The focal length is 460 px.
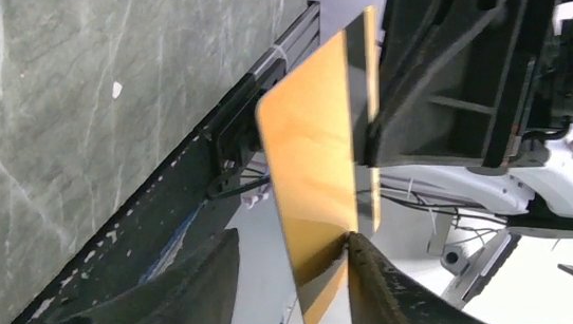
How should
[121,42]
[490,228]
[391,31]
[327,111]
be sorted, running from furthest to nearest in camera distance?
[490,228] → [121,42] → [391,31] → [327,111]

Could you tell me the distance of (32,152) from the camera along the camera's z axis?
0.23 m

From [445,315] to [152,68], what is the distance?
284 millimetres

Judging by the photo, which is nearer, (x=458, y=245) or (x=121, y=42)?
(x=121, y=42)

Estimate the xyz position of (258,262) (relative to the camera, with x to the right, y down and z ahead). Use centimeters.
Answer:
(-3.7, 13.7, 62.1)

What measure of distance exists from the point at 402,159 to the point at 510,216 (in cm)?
43.8

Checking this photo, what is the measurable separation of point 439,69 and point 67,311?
0.804ft

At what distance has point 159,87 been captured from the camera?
0.33m

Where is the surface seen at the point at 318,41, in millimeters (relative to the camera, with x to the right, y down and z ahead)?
(53, -191, 735)

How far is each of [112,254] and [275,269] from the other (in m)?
0.44

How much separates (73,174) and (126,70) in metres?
0.07

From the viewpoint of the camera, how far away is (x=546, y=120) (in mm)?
288

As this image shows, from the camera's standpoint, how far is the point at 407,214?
40.80 inches

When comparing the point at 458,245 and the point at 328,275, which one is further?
the point at 458,245

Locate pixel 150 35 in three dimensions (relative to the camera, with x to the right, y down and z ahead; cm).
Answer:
(-8.9, -8.3, 30.9)

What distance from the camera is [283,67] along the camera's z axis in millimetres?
565

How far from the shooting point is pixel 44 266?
24.9 cm

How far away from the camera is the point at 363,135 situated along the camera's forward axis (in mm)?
140

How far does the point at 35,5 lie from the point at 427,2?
176 mm

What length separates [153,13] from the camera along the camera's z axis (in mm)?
309

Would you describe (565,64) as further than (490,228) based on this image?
No

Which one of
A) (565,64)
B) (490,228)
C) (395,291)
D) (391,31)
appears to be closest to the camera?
(395,291)

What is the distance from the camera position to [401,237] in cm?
107.1
